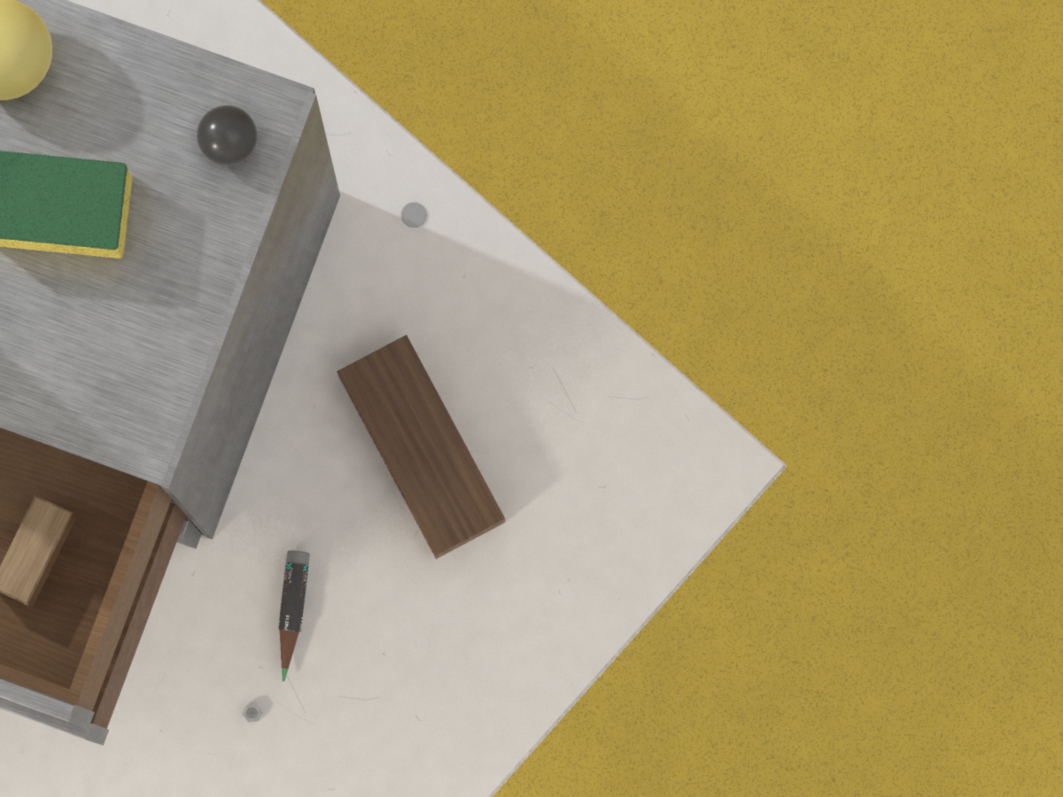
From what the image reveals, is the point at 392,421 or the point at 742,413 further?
the point at 742,413

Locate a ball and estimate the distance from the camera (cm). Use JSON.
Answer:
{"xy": [227, 135], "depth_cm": 243.1}

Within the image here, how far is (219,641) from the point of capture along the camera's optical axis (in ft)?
9.189

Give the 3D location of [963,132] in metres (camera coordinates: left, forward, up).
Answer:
(-0.435, 3.760, 0.268)

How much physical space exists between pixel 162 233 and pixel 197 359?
88 millimetres

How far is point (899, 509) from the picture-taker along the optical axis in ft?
12.177

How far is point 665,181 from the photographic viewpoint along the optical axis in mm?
3752

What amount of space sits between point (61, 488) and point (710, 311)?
128.6 centimetres

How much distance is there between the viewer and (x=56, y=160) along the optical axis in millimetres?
2427

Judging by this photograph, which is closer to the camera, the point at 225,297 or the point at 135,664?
the point at 225,297

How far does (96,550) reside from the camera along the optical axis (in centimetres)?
255.5

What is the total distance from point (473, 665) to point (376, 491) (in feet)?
0.491

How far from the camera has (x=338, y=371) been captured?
279.5 cm

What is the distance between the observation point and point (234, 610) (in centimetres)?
280.4

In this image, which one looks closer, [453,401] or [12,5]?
[12,5]

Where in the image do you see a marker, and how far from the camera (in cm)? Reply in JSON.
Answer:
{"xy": [292, 605], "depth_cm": 278.7}

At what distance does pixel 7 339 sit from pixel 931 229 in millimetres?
1500

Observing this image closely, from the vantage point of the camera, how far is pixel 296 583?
2.790 meters

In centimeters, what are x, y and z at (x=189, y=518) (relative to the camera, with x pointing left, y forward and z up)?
(24.6, 268.4, -8.6)
